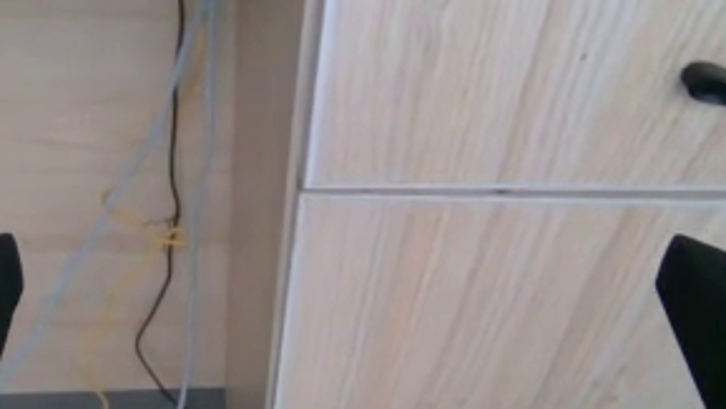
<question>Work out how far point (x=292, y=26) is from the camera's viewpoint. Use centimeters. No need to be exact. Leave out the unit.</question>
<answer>36</answer>
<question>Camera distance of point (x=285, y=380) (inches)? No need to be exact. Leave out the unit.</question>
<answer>19</answer>
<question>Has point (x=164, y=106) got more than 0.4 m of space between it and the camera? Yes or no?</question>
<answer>Yes.</answer>
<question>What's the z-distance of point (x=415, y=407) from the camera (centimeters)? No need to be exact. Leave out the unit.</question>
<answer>52</answer>
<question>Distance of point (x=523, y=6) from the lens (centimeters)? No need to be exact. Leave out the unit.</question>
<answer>33</answer>
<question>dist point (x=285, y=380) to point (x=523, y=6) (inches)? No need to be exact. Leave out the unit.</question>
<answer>10</answer>
